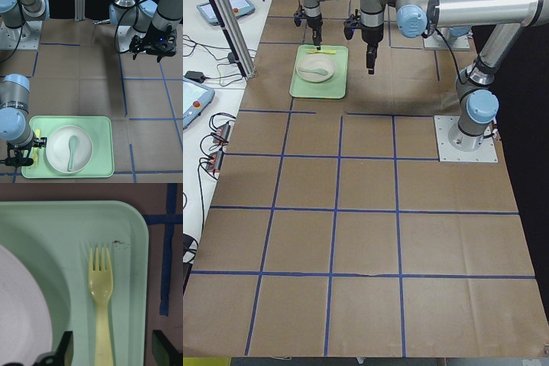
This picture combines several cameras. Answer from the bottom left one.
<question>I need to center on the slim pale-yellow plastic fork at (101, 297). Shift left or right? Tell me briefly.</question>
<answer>Confirmed: left.</answer>
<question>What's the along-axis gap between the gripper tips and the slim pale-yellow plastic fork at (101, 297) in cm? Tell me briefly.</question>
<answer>About 2.8 cm, forward only.</answer>
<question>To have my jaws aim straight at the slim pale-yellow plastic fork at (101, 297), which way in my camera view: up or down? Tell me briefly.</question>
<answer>Up, toward the slim pale-yellow plastic fork at (101, 297).</answer>
